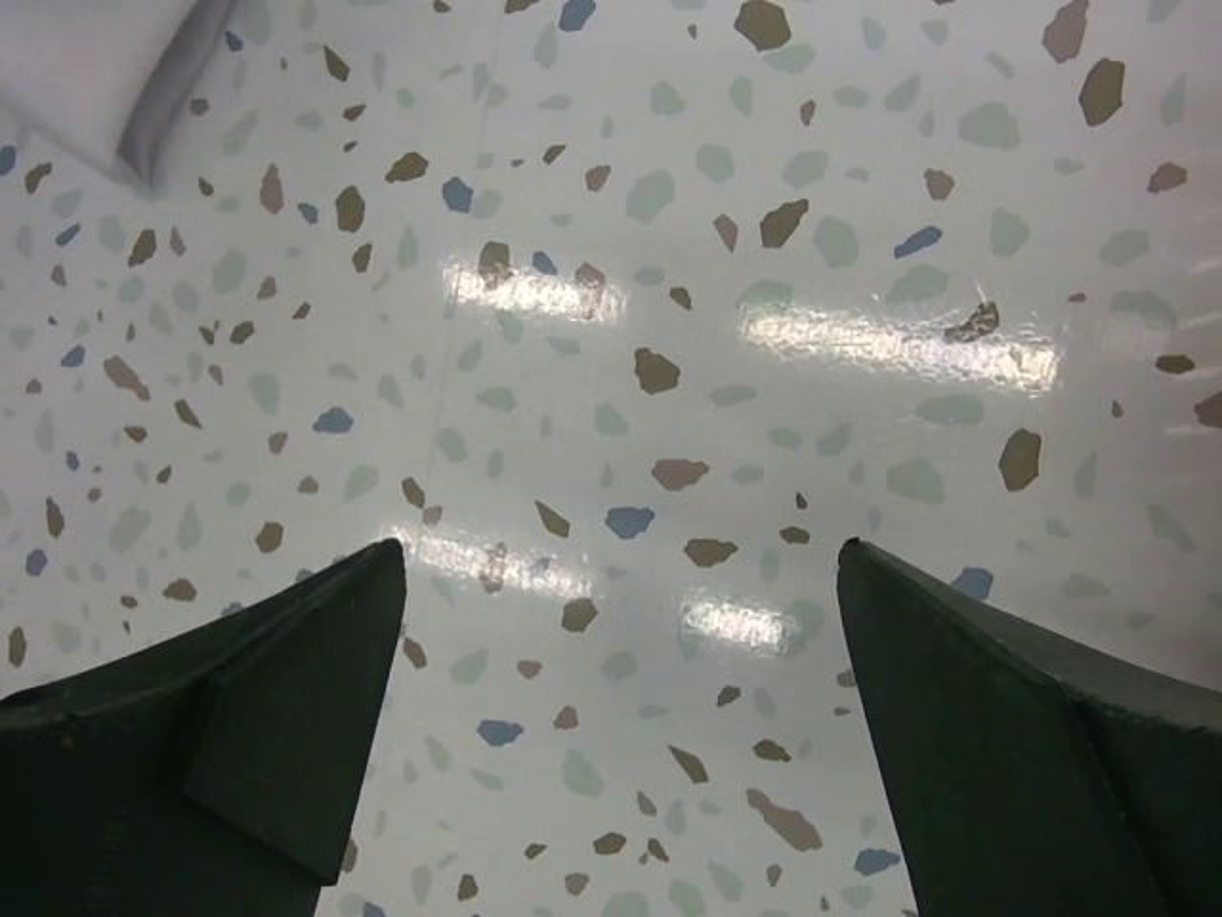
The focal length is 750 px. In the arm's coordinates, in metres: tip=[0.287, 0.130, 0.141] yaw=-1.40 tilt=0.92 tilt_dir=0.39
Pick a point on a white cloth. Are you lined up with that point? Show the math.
White cloth: at (100, 75)
Where the gripper would land if lowered vertically: (722, 523)
Gap right in the picture ~ -0.276 m
Gap up in the picture ~ 0.198 m
Picture right, in the arm's axes = (cos(yaw), sin(yaw)) = (cos(-1.40), sin(-1.40)) = (0.170, -0.985)
Picture up, in the arm's axes = (-sin(yaw), cos(yaw)) = (0.985, 0.170)
Move = gap right * picture right + gap up * picture up = -0.276 * (0.170, -0.985) + 0.198 * (0.985, 0.170) = (0.148, 0.306) m
Target = tip + move = (0.287, 0.130) + (0.148, 0.306) = (0.435, 0.436) m
Length of the move = sqrt(0.148**2 + 0.306**2) = 0.340 m
Lined up (within 0.02 m)? 0.340 >= 0.02, so no
